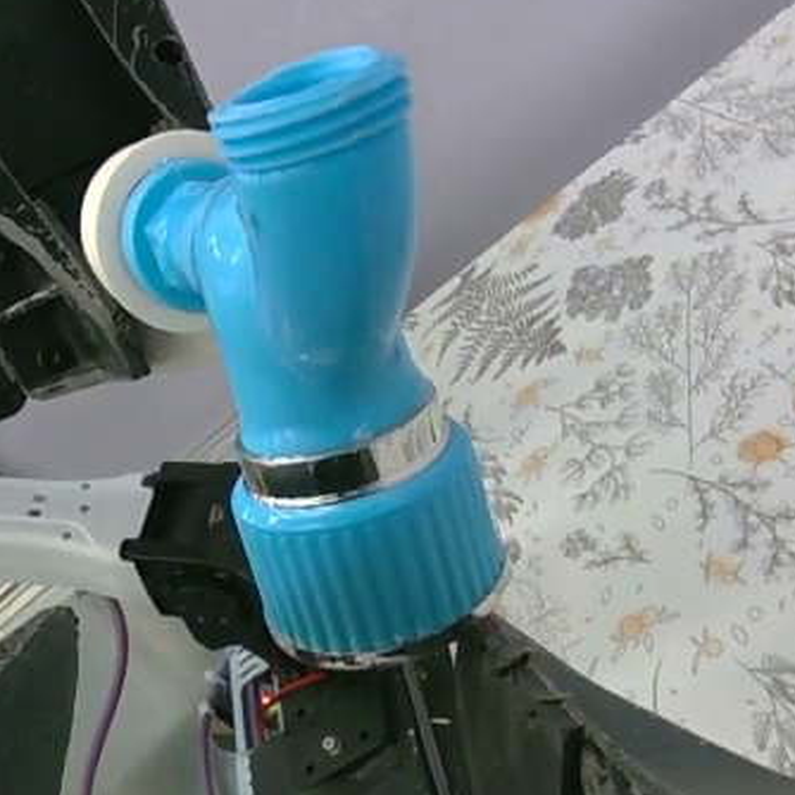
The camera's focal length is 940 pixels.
left/right distance from the fingertips to the bright blue faucet at x=277, y=239
0.2 cm to the right
What is the projected distance from the fingertips to the bright blue faucet at x=277, y=239 along the approach direction?
0.6 cm
